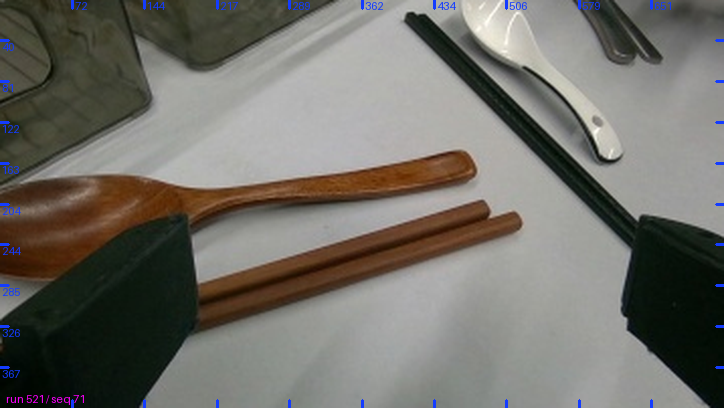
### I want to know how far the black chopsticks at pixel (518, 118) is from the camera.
Depth: 21.9 centimeters.

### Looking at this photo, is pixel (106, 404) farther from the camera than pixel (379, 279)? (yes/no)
no

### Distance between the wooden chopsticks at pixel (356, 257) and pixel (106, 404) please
Straight line: 10.3 centimeters.

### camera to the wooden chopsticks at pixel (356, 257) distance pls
The depth is 15.9 centimeters.

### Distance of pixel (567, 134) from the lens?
It's roughly 22.0 centimeters from the lens.

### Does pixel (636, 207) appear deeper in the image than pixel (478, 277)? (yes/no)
yes

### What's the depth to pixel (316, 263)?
That's 15.3 centimeters.

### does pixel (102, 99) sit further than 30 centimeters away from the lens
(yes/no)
no

